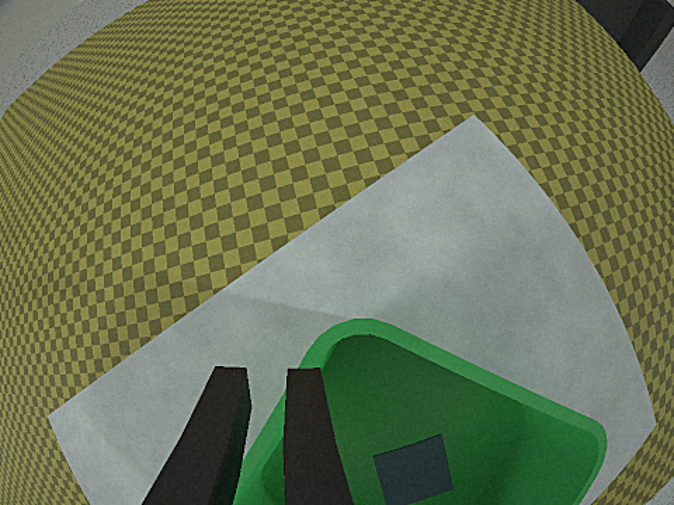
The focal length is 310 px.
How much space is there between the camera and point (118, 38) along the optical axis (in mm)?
323

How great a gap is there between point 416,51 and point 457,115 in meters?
0.087

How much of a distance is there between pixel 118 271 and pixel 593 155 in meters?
0.456

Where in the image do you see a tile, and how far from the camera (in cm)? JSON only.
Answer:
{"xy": [414, 472], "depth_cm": 16.6}

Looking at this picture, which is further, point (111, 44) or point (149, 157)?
point (111, 44)

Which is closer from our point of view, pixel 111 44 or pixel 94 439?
pixel 94 439

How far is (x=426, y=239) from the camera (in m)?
0.208

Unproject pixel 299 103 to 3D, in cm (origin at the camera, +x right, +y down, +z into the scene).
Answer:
(-2.9, -13.1, 24.4)

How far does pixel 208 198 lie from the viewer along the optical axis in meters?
0.229

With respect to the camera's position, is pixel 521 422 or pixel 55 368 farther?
pixel 55 368

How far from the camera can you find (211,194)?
0.230m

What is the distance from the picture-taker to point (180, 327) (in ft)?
0.674

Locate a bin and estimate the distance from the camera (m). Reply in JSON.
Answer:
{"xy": [426, 406], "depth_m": 0.179}

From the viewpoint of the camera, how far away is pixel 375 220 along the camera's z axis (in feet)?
0.700

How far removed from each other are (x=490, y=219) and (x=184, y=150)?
263 millimetres

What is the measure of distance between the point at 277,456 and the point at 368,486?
0.067 meters

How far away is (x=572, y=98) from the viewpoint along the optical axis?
22.9cm

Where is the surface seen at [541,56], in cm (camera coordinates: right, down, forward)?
(24.1, -21.5, 24.4)

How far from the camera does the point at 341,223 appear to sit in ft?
0.705
